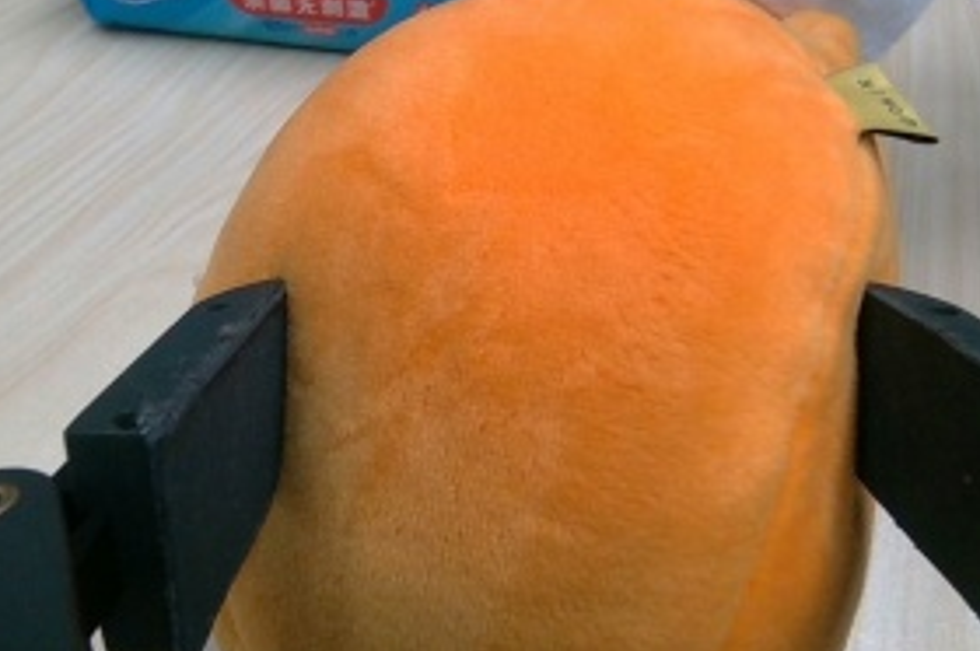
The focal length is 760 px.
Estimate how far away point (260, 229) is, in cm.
9.6
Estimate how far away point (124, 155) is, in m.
0.25
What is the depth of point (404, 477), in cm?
7.8
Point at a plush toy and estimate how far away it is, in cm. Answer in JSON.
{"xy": [558, 211], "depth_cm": 8.1}
